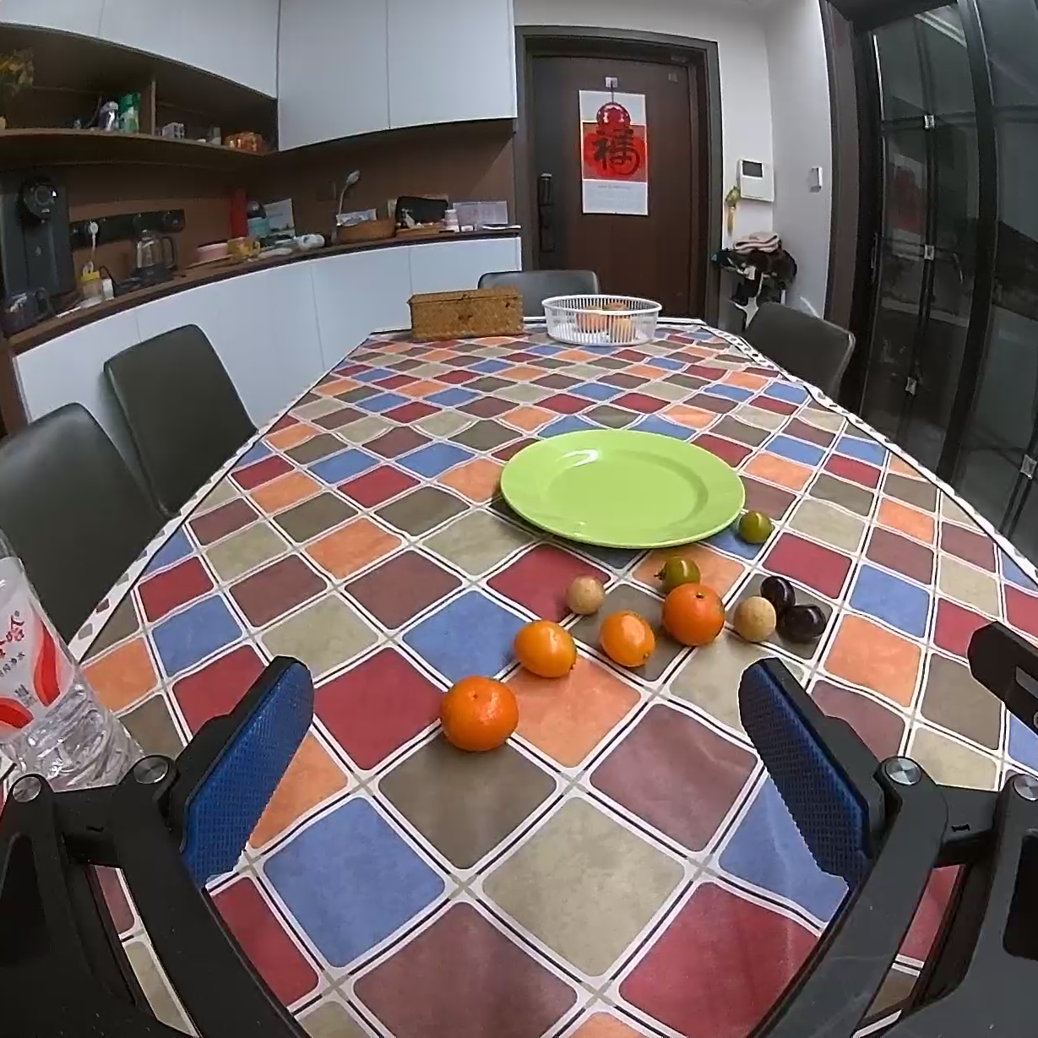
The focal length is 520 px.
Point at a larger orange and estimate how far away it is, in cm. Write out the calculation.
Position in the image: (478, 712)
Endpoints: (440, 714), (518, 714)
Span in pixels = 518 - 440 = 78 px
Physical span ≈ 3.8 cm
Distance = focal length · physical span / span in pixels = 520 · 3.8 / 78 = 25.3 cm
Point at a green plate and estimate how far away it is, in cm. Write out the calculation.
Position in the image: (627, 491)
Endpoints: (501, 489), (742, 489)
Span in pixels = 742 - 501 = 241 px
Physical span ≈ 21.7 cm
Distance = focal length · physical span / span in pixels = 520 · 21.7 / 241 = 46.8 cm
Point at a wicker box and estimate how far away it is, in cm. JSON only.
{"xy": [445, 315], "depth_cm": 108.1}
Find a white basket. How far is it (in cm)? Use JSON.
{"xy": [576, 319], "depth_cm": 98.5}
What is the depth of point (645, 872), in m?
0.19
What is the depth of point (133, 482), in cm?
72.3
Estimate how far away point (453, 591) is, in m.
0.36
